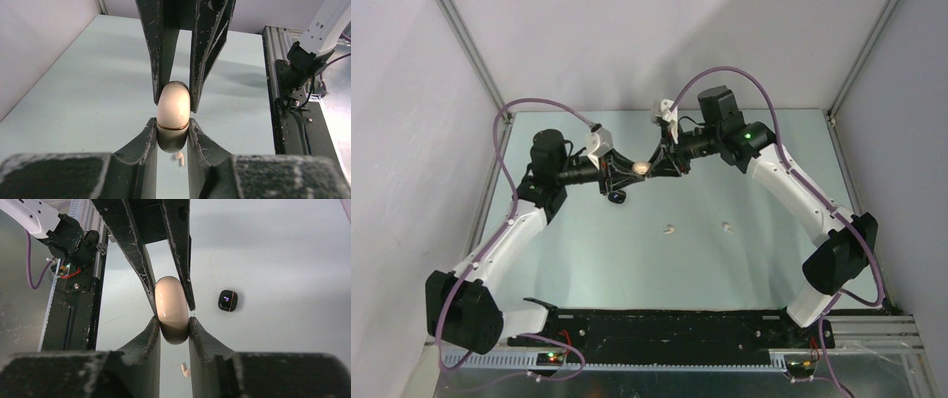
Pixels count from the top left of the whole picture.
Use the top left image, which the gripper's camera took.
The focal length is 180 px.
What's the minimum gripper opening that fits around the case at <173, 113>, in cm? 2.2 cm
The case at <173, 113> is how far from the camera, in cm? 11.8 cm
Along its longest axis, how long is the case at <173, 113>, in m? 0.053 m
